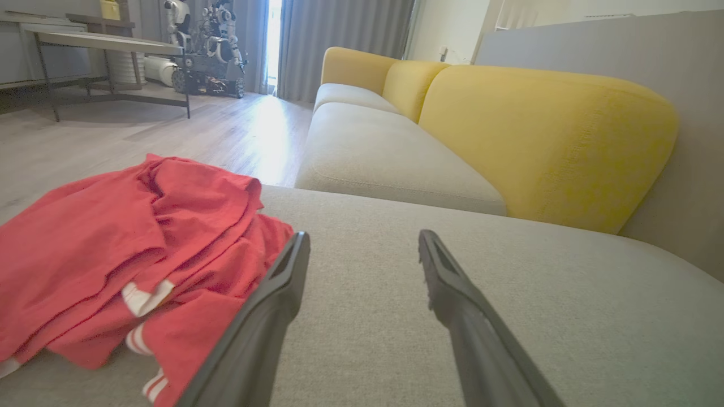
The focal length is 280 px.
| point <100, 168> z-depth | 113 centimetres |
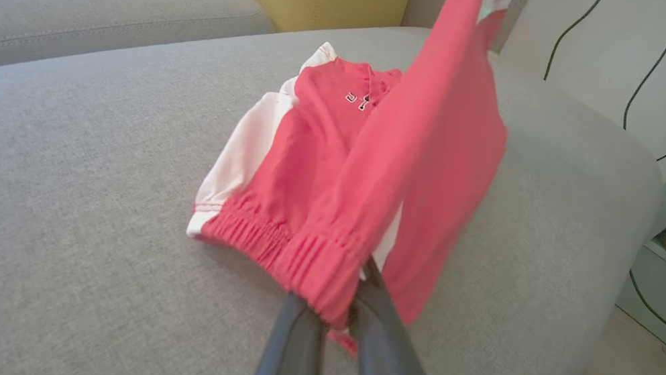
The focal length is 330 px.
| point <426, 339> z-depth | 18 centimetres |
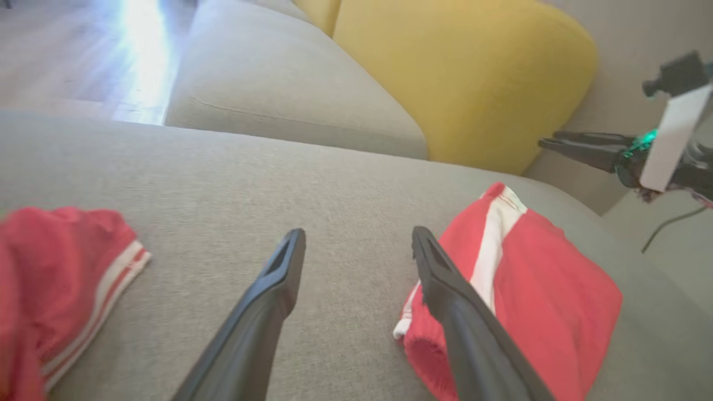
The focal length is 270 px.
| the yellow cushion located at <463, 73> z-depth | 65 centimetres |
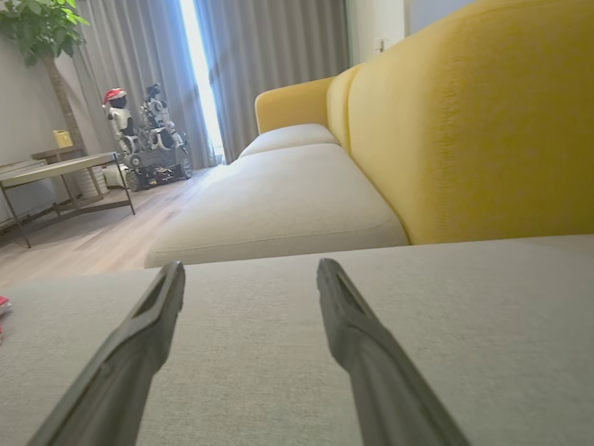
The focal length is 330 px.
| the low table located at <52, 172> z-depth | 190 centimetres |
